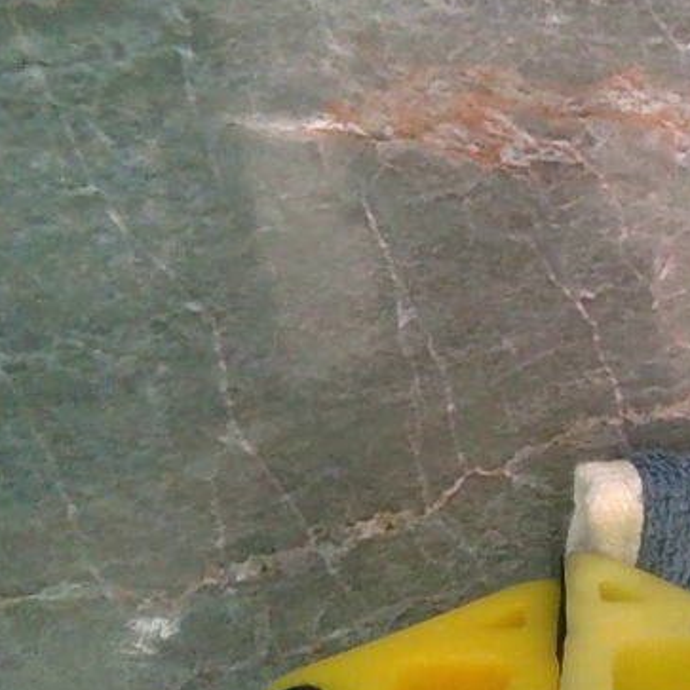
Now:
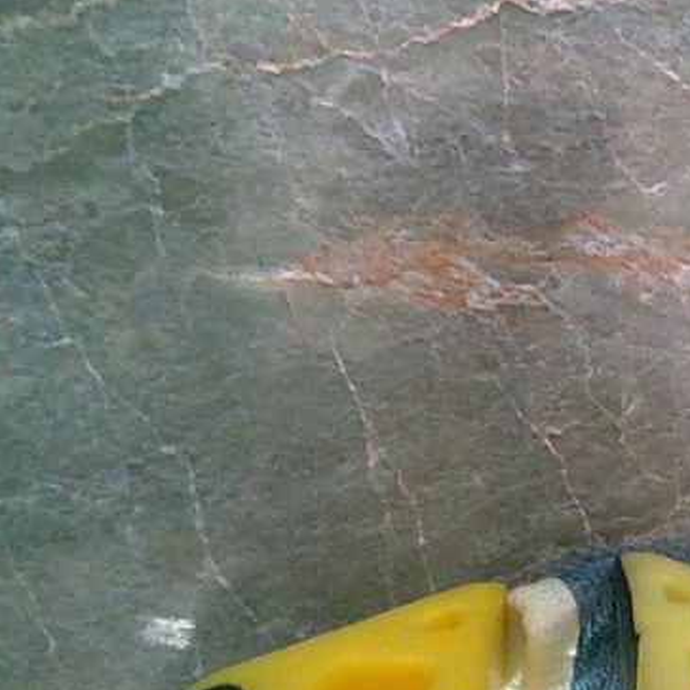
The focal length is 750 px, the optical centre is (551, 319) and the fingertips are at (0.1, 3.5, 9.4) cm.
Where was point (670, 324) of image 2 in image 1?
out of view
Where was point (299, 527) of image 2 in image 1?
[325, 391]
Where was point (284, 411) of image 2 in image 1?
[312, 268]
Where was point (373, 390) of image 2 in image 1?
[404, 247]
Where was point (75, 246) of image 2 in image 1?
[101, 88]
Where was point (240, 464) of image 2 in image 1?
[266, 323]
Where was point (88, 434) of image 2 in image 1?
[111, 288]
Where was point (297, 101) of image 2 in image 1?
out of view
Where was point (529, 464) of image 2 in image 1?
[561, 329]
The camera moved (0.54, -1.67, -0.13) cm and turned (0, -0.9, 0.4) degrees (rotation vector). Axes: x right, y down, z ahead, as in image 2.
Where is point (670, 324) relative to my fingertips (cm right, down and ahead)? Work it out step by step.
Match in image 1: out of view, so can't triangulate
Depth ~ 9.1 cm
Right of the camera = (x - centre x) * depth / focal length = (670 - 551) * 9.1 / 750 = 1.4 cm
Down from the camera = (y - centre y) * depth / focal length = (324 - 319) * 9.1 / 750 = 0.1 cm
From the fingertips = (right, down, depth) - fingertips = (1.4, 0.1, 9.1) - (0.1, 3.5, 9.4) = (1.3, -3.4, -0.3) cm
Is that point where the fingertips would close? no
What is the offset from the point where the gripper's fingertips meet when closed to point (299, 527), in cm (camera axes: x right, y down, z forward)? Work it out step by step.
Match in image 1: (325, 391)
Lens distortion: small
Corrected for the turn = (325, 391) rotated by (0, 0.9, -0.4) degrees = (338, 392)
Parallax in y = 392 - 527 = -135 px
Pixels from centre = 392 - 319 = 73 px
Depth = (focal length * move down - pixels from centre * move ahead) / parallax = (750 * (-1.67) - 73 * (-0.13)) / (-135) = (-1252.5 - (-9.49)) / (-135) = -1243.01 / (-135) = 9.2 cm
Right of the camera = (x - centre x) * depth / focal length = (299 - 551) * 9.2 / 750 = -3.1 cm
Down from the camera = (y - centre y) * depth / focal length = (527 - 319) * 9.2 / 750 = 2.6 cm
From the fingertips = (right, down, depth) - fingertips = (-3.1, 2.6, 9.2) - (0.1, 3.5, 9.4) = (-3.2, -0.9, -0.2) cm
Is that point where the fingertips would close? maybe
